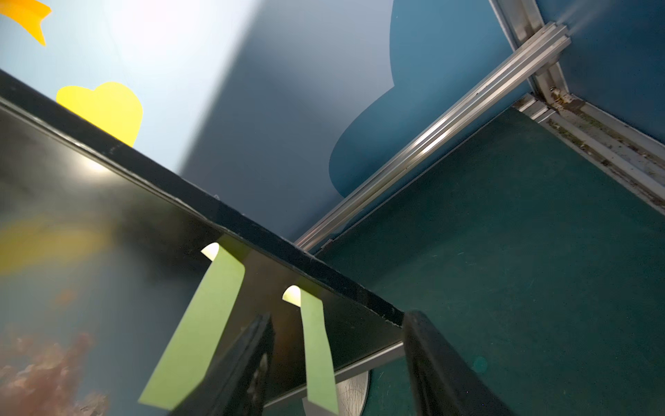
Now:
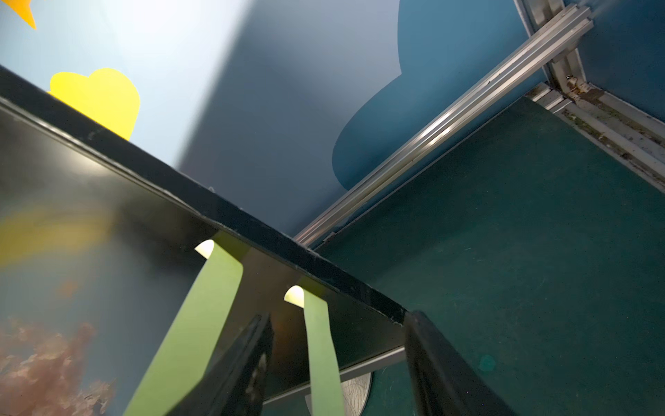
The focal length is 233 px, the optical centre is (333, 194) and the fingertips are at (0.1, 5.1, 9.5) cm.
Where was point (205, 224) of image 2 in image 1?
[211, 228]
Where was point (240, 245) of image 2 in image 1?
[242, 247]
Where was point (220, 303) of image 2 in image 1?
[223, 303]
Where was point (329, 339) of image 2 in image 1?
[324, 337]
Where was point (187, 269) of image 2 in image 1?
[190, 274]
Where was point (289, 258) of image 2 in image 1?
[287, 259]
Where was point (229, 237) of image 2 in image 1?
[232, 240]
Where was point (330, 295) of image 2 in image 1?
[326, 294]
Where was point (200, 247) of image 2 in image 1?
[205, 249]
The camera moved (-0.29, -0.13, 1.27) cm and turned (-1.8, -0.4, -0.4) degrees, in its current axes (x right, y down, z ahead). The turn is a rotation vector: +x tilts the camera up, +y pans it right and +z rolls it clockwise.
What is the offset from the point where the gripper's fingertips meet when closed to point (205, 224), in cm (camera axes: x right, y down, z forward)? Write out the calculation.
Match in image 1: (211, 228)
Lens distortion: small
Without the rotation = (211, 228) rotated by (1.8, 0.4, 0.4) degrees = (213, 220)
Shift in x = 213 - 205 = 8 px, too small to triangulate
Depth ≈ 10.8 cm
Right of the camera = (x - centre x) · depth / focal length = (205 - 333) · 10.8 / 233 = -5.9 cm
Down from the camera = (y - centre y) · depth / focal length = (224 - 194) · 10.8 / 233 = 1.4 cm
From the fingertips = (right, down, depth) - fingertips = (-5.9, 1.4, 10.8) - (0.1, 5.1, 9.5) = (-6.0, -3.7, 1.3) cm
Would the fingertips close on that exact spot? no
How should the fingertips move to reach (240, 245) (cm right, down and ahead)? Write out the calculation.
Match in image 1: (242, 247)
Lens distortion: small
Without the rotation = (242, 247) rotated by (1.8, 0.4, 0.4) degrees = (244, 239)
Shift in y = 239 - 245 = -6 px, too small to triangulate
Depth ≈ 11.5 cm
Right of the camera ≈ -4.6 cm
Down from the camera ≈ 2.3 cm
From the fingertips = (right, down, depth) - fingertips = (-4.6, 2.3, 11.5) - (0.1, 5.1, 9.5) = (-4.7, -2.8, 2.0) cm
Would the fingertips close on that exact spot? no
